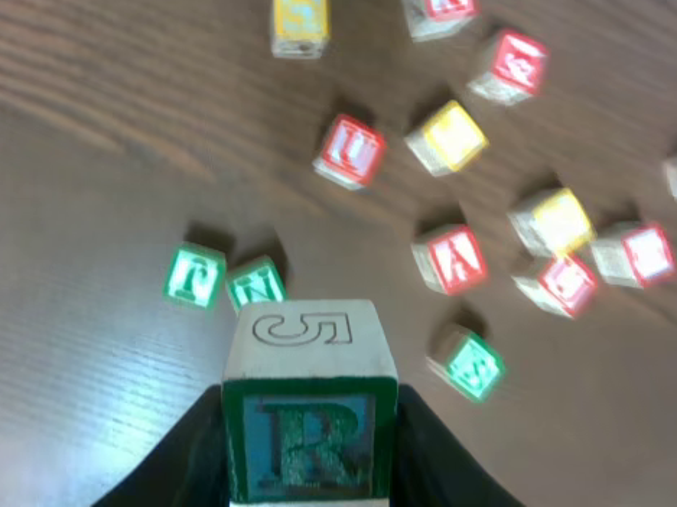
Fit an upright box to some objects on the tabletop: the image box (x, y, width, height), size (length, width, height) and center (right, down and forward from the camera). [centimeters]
- yellow letter block: [407, 101, 81, 75]; [3.5, 3.3, 3.1]; [6.6, -7.0, 30.3] cm
- yellow letter block: [510, 189, 86, 68]; [4.1, 3.6, 3.2]; [13.6, -2.0, 32.1] cm

